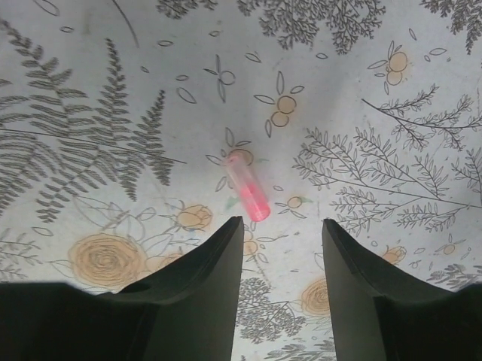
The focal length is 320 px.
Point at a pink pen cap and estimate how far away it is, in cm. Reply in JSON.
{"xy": [246, 186], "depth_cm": 17.7}
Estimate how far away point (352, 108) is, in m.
0.171
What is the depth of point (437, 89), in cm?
17.6
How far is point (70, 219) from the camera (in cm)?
16.8
